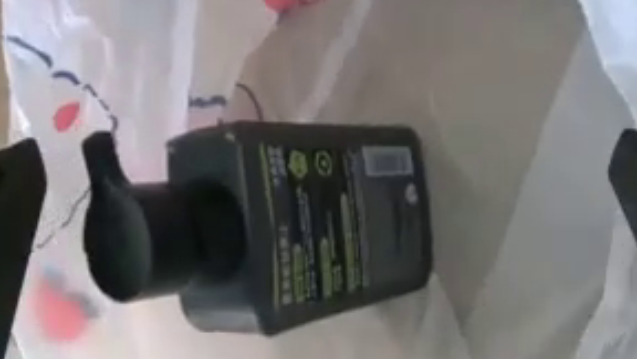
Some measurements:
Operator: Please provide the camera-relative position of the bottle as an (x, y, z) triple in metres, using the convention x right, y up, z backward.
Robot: (0.003, -0.010, -0.211)
